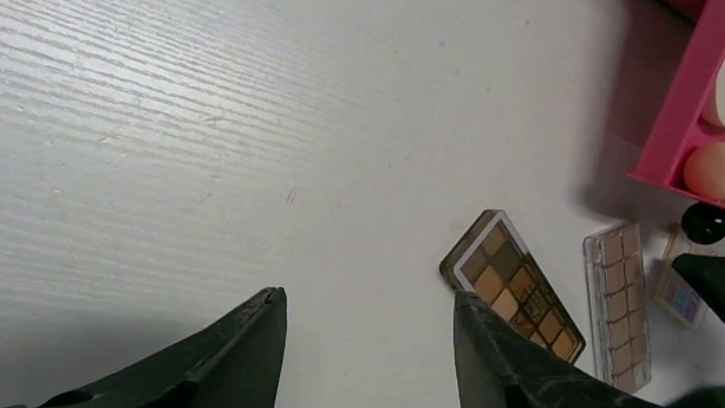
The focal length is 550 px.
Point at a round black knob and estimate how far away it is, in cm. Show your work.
Location: (704, 221)
Opposite edges: (699, 243), (711, 206)
Size in the image = √((711 - 699)² + (243 - 206)²) = 39 px
Physical size ≈ 2.7 cm
Distance from the camera = focal length × physical size / size in the image = 550 × 2.7 / 39 = 38.1 cm
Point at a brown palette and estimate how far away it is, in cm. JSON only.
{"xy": [491, 262], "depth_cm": 32.7}
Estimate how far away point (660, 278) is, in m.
0.432
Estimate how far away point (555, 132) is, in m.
0.356
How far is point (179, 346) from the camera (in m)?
0.100
